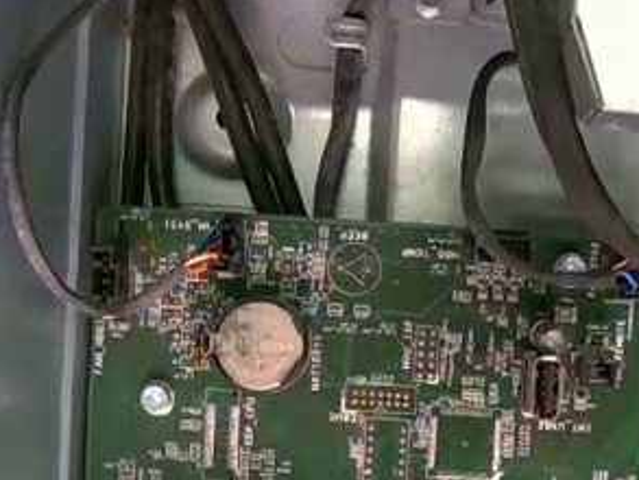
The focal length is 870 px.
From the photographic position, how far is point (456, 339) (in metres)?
0.199

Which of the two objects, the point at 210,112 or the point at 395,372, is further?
the point at 210,112

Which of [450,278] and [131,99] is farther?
[131,99]

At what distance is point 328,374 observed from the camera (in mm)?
202

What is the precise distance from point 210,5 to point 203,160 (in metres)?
0.037

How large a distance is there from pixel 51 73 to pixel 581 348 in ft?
0.424

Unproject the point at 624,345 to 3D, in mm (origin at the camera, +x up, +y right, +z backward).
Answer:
(-25, 72, -195)

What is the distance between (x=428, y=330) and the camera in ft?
0.657

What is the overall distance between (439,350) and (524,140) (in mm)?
58

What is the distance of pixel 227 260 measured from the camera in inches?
7.62

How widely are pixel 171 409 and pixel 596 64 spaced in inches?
5.08

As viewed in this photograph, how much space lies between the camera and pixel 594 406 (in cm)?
19.4

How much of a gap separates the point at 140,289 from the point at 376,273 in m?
0.055

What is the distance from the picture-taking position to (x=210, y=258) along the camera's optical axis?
187 millimetres

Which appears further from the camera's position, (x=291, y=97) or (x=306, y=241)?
(x=291, y=97)

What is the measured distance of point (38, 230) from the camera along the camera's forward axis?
0.622 feet

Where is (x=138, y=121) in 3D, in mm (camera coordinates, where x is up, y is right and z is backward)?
(28, -43, -225)

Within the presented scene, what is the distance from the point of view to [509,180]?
0.705 feet

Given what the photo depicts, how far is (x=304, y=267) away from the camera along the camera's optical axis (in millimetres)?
205

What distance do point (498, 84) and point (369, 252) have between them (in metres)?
0.055

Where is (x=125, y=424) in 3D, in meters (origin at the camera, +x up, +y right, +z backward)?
(-0.043, -0.045, -0.206)
